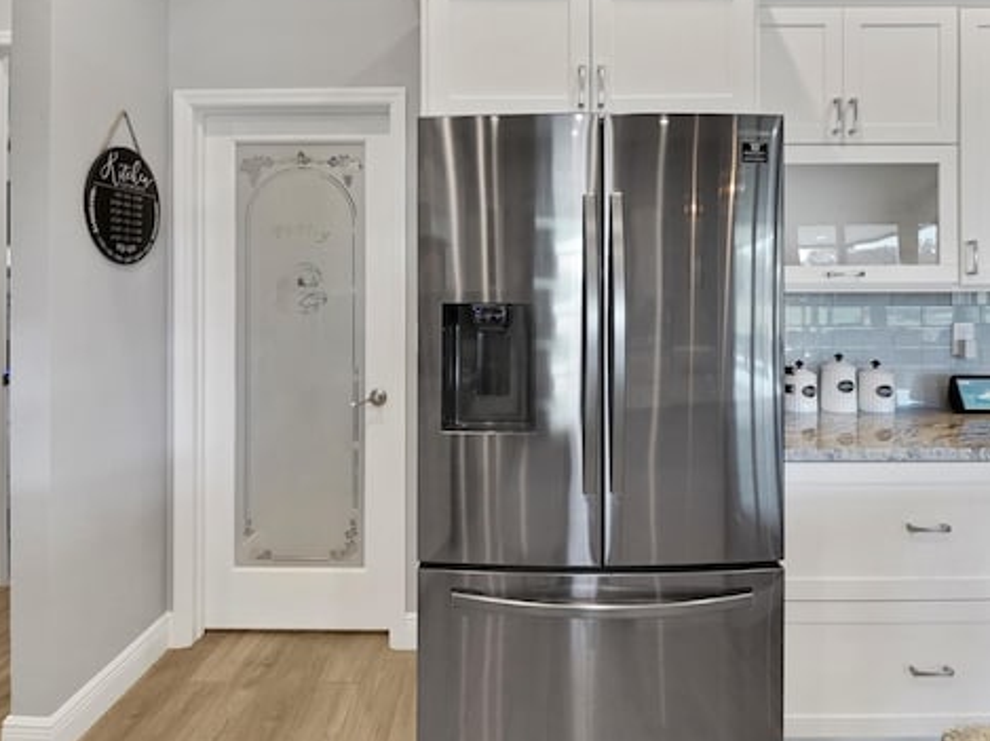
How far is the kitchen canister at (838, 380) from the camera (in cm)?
247.5
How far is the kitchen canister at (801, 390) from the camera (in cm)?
246.5
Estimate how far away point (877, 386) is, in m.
2.484
